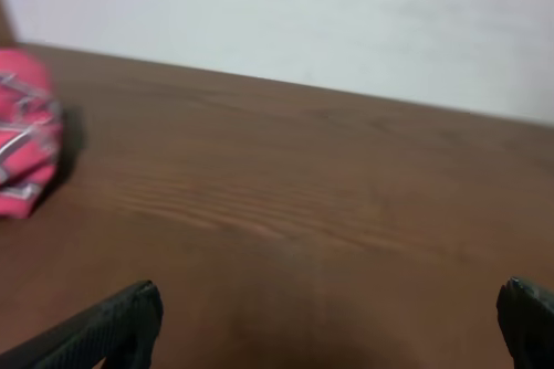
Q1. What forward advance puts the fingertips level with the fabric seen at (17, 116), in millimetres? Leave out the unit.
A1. 235

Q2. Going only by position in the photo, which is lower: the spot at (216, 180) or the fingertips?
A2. the fingertips

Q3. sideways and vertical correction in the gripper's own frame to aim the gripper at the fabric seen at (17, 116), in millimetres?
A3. left by 281, then down by 24

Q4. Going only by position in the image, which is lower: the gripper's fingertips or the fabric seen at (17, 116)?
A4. the gripper's fingertips

